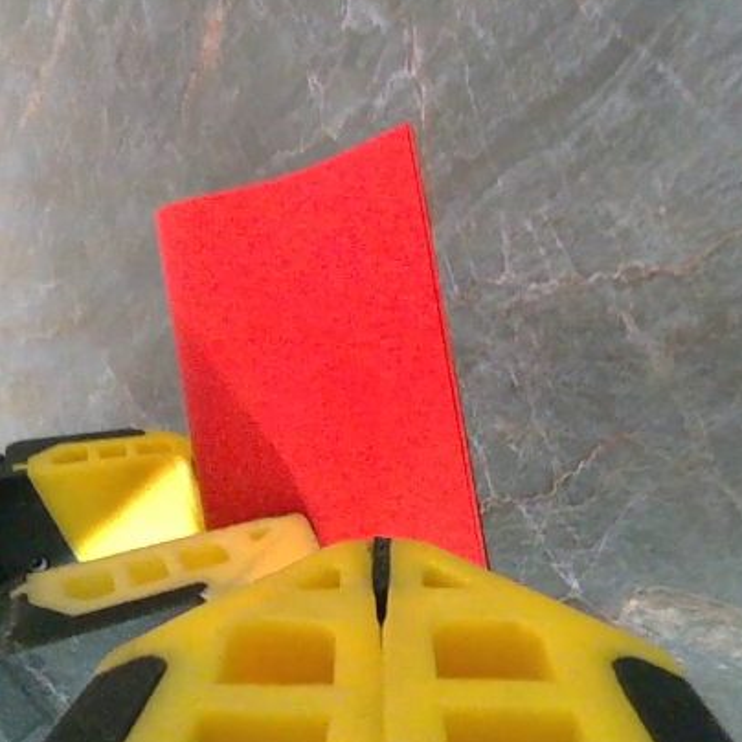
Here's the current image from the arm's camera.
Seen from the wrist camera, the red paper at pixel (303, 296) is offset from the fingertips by 0.02 m to the left.
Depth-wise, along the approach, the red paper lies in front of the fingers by 0.09 m.
